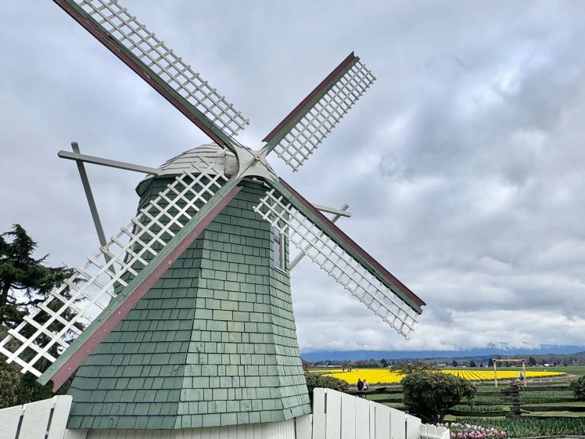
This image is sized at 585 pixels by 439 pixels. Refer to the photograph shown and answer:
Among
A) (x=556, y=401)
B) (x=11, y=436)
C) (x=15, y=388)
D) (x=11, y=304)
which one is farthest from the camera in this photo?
(x=11, y=304)

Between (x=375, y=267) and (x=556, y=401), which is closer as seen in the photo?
(x=375, y=267)

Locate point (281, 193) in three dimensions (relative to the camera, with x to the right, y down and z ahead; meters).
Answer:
(-0.20, -0.47, 8.14)

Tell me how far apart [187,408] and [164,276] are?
6.99ft

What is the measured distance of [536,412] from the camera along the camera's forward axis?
51.1 ft

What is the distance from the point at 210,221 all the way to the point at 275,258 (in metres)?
1.80

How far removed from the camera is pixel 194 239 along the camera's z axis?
6.86m

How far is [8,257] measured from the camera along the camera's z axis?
23.3 meters

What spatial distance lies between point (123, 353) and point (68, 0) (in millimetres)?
5803

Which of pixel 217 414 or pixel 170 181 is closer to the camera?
pixel 217 414

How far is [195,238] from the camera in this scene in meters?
7.14

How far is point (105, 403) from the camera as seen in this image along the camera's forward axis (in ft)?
20.8

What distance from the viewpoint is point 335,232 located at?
8.18 metres

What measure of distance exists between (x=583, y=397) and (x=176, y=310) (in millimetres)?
13882

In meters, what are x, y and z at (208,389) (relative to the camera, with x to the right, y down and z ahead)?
(-1.21, 2.45, 6.27)

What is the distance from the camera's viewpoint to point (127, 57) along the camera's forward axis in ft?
25.4

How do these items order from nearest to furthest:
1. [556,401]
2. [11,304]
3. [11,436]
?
[11,436] → [556,401] → [11,304]

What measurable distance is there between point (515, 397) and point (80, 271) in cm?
1571

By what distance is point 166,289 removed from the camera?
7044 millimetres

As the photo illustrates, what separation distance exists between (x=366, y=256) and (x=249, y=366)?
299 cm

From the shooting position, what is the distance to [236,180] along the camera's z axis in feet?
25.2

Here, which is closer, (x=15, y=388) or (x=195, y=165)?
(x=195, y=165)

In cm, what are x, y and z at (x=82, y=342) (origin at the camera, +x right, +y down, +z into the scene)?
(-252, 148, 532)
